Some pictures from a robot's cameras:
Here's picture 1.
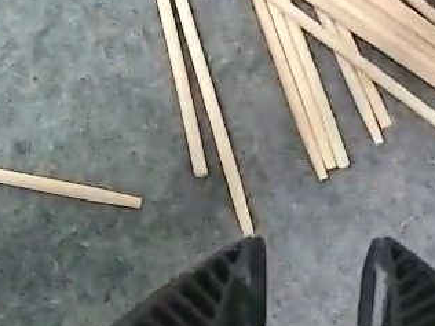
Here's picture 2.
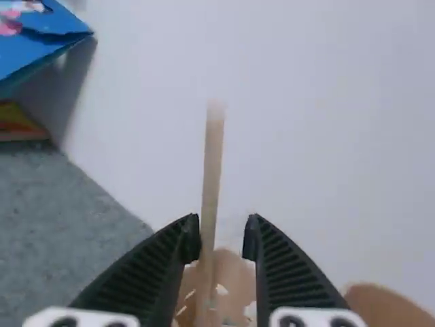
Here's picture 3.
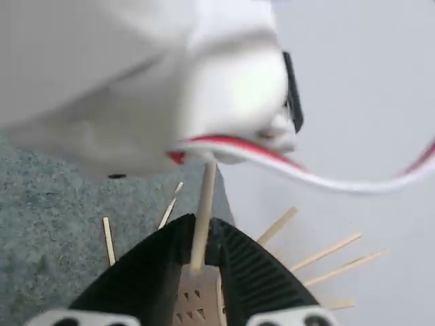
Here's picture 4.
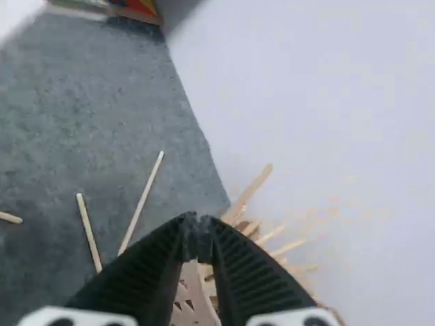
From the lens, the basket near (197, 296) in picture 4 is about 8.1 in away.
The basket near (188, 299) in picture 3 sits 10.5 in from the camera.
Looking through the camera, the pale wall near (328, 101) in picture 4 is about 15.0 in away.
